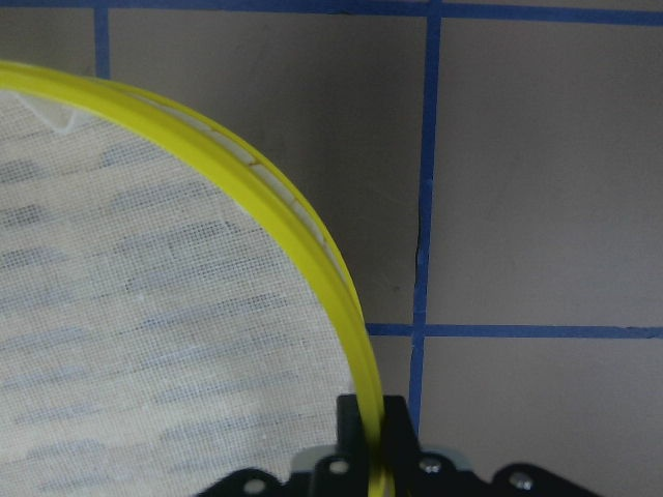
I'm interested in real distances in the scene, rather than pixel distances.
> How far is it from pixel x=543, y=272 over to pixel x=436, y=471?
30.0 centimeters
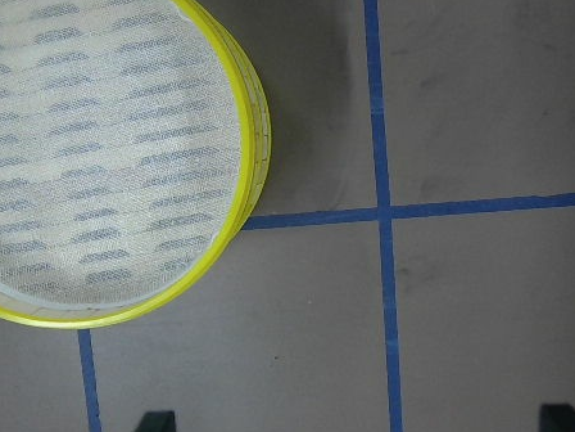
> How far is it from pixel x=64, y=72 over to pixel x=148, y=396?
26.5 centimeters
